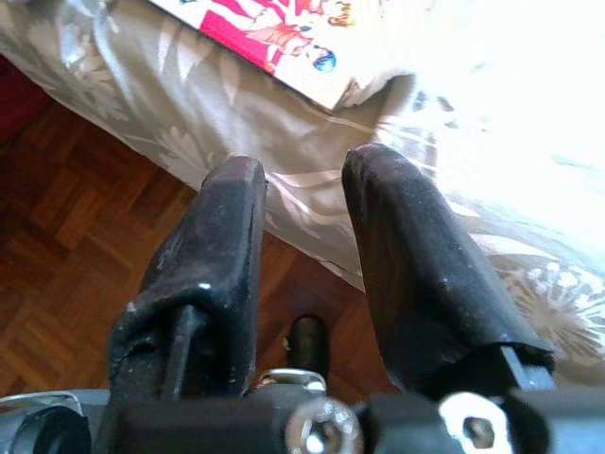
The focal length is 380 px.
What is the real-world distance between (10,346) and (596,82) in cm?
106.3

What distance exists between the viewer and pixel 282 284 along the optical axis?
718 mm

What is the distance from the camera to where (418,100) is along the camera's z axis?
28.6 centimetres

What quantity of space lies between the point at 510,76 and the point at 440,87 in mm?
55

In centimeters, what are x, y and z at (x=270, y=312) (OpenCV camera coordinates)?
(-5.8, 17.1, 71.6)

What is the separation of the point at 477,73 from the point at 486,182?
8.7 centimetres

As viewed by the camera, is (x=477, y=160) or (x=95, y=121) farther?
(x=95, y=121)

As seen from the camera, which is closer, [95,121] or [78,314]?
[95,121]

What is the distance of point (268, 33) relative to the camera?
293 millimetres

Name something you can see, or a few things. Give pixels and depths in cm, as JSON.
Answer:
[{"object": "packet", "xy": [285, 27], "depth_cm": 29.2}]

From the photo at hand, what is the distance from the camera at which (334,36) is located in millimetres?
287

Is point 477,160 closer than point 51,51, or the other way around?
point 477,160

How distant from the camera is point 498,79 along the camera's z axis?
0.290 metres

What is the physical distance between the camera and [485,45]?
294mm

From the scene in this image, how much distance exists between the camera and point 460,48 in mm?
294

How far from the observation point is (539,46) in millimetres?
290

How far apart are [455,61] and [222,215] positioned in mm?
293

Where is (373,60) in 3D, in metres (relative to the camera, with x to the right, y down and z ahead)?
(0.054, -0.120, 0.279)
